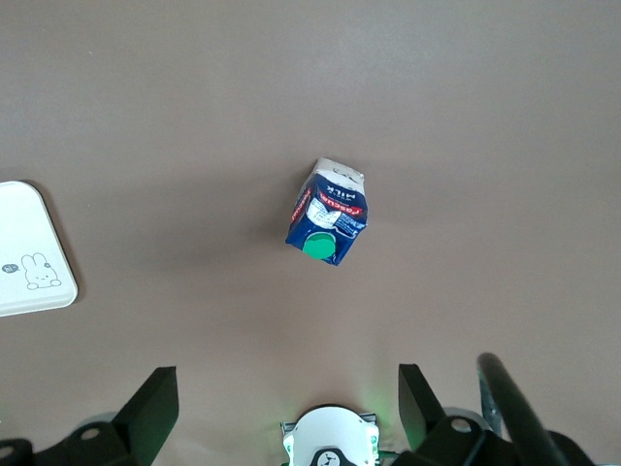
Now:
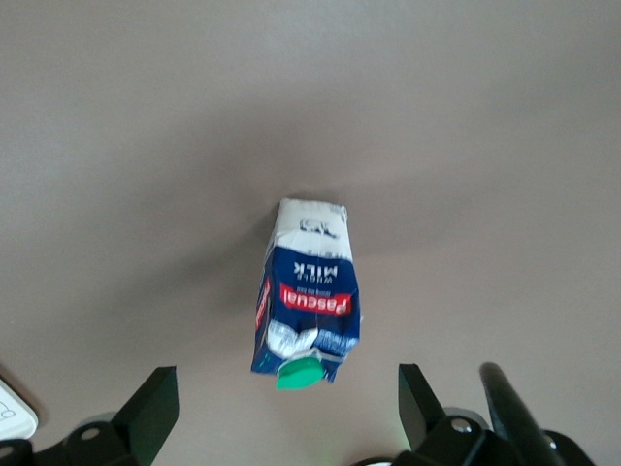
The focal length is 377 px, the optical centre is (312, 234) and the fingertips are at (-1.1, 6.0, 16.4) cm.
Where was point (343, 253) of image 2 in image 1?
[360, 191]
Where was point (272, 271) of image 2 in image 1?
[313, 183]
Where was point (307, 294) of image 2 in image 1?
[334, 201]
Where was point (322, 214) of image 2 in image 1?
[348, 170]
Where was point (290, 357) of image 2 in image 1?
[319, 226]
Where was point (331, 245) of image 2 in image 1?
[353, 184]
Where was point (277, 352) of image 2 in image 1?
[311, 220]
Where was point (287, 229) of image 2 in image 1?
[324, 169]
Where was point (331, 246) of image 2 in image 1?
[352, 185]
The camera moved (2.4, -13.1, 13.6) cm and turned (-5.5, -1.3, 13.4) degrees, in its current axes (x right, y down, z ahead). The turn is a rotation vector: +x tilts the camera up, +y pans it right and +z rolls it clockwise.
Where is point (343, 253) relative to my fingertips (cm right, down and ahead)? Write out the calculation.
In image 1: (360, 191)
Lens distortion: small
With the camera's turn undone = (360, 191) rotated by (5.5, 1.3, -13.4) degrees = (354, 143)
Shift in y = 143 - 253 = -110 px
Pixels from centre = 143 - 234 = -91 px
Depth = (focal length · move down - pixels from centre · move ahead) / shift = (377 · (-13.1) - (-91) · 13.6) / (-110) = (-4938.7 - (-1237.6)) / (-110) = -3701.1 / (-110) = 33.6 cm
Right of the camera = (x - centre x) · depth / focal length = (343 - 312) · 33.6 / 377 = 2.8 cm
Down from the camera = (y - centre y) · depth / focal length = (253 - 234) · 33.6 / 377 = 1.7 cm
From the fingertips = (right, down, depth) - fingertips = (2.8, 1.7, 33.6) - (-1.1, 6.0, 16.4) = (3.9, -4.3, 17.2) cm
Would the fingertips close on that exact spot? no
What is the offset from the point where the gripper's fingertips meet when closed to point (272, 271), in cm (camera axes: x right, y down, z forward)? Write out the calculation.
In image 1: (313, 183)
Lens distortion: small
With the camera's turn undone = (313, 183) rotated by (5.5, 1.3, -13.4) degrees = (305, 146)
Shift in y = 146 - 271 = -125 px
Pixels from centre = 146 - 234 = -88 px
Depth = (focal length · move down - pixels from centre · move ahead) / shift = (377 · (-13.1) - (-88) · 13.6) / (-125) = (-4938.7 - (-1196.8)) / (-125) = -3741.9 / (-125) = 29.9 cm
Right of the camera = (x - centre x) · depth / focal length = (272 - 312) · 29.9 / 377 = -3.2 cm
Down from the camera = (y - centre y) · depth / focal length = (271 - 234) · 29.9 / 377 = 2.9 cm
From the fingertips = (right, down, depth) - fingertips = (-3.2, 2.9, 29.9) - (-1.1, 6.0, 16.4) = (-2.1, -3.1, 13.5) cm
Would the fingertips close on that exact spot? no
